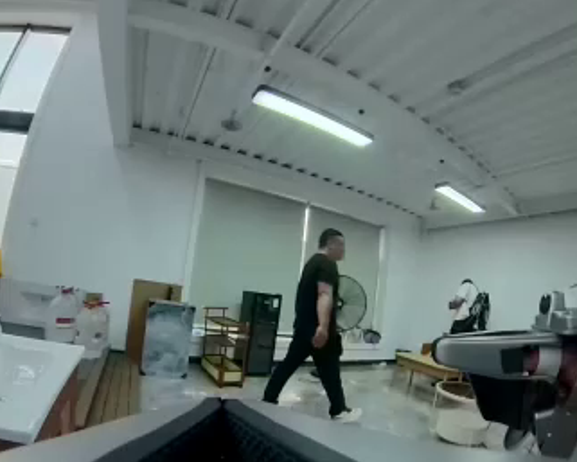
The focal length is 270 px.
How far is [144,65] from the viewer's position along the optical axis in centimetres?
197.8

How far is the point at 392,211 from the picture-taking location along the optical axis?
5.101 m

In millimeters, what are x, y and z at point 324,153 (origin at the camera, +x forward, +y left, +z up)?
(3474, -458, 959)

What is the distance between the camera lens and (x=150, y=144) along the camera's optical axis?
2997mm

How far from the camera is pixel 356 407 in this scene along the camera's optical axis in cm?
243.6

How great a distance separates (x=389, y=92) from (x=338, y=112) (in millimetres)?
531

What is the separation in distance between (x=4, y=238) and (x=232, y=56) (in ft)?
9.823

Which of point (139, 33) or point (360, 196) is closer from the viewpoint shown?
point (139, 33)

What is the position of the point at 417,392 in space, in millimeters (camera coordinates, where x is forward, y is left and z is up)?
(3107, -1747, -1969)

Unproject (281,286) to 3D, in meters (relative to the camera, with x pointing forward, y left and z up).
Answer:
(3.771, 0.085, -0.770)

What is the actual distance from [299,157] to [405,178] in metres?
1.549

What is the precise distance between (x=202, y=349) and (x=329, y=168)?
9.571 feet

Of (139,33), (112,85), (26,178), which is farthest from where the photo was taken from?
(26,178)

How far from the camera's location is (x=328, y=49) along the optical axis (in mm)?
1843

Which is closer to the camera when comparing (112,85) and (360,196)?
(112,85)

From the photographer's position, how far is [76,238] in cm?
244.4

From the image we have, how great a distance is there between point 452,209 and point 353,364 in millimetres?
3148

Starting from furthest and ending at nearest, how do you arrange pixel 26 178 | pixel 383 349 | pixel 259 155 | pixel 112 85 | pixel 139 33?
pixel 383 349, pixel 259 155, pixel 26 178, pixel 112 85, pixel 139 33

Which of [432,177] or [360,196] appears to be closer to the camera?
[432,177]

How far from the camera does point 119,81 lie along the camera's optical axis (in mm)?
1810

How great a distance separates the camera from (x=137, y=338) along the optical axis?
8.468ft

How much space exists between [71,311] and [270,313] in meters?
2.163

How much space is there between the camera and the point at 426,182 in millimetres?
3900
